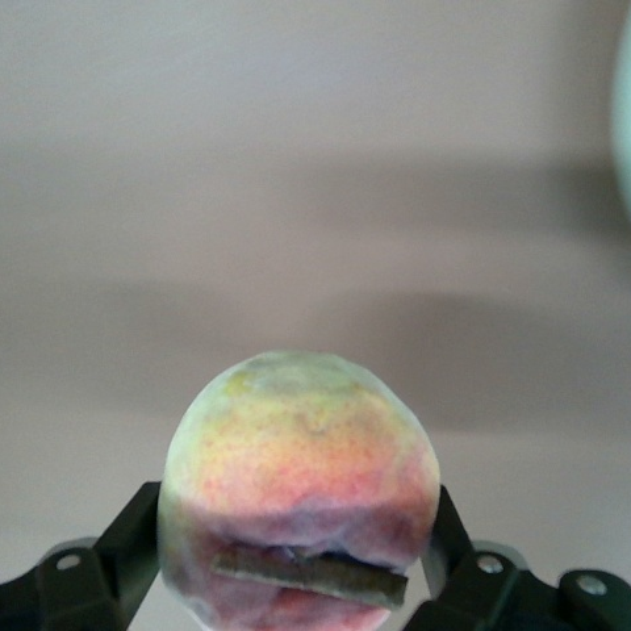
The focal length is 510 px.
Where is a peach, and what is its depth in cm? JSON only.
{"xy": [297, 454], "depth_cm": 11.3}
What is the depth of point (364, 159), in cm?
23.6
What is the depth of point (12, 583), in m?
0.110
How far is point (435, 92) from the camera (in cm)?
22.3
